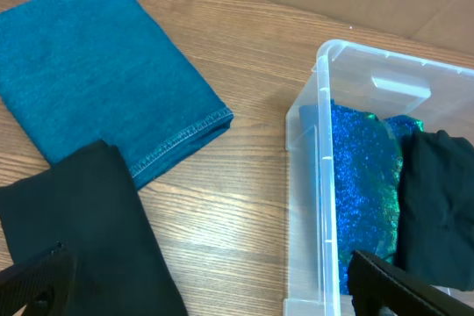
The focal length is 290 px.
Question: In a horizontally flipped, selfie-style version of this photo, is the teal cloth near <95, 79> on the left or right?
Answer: right

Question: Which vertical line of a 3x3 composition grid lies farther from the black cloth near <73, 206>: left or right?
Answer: right

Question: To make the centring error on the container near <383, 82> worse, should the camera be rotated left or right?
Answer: left

